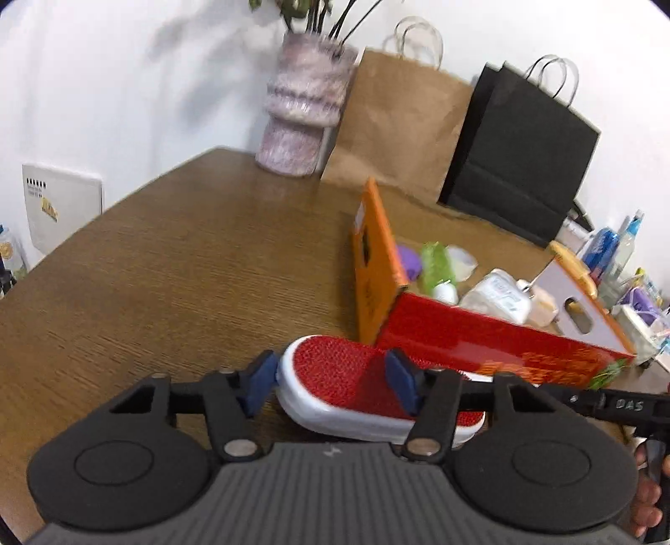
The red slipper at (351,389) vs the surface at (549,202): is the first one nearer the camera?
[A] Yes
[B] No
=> A
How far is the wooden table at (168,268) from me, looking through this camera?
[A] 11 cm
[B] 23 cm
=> B
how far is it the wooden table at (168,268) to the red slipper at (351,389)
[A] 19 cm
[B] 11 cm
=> A
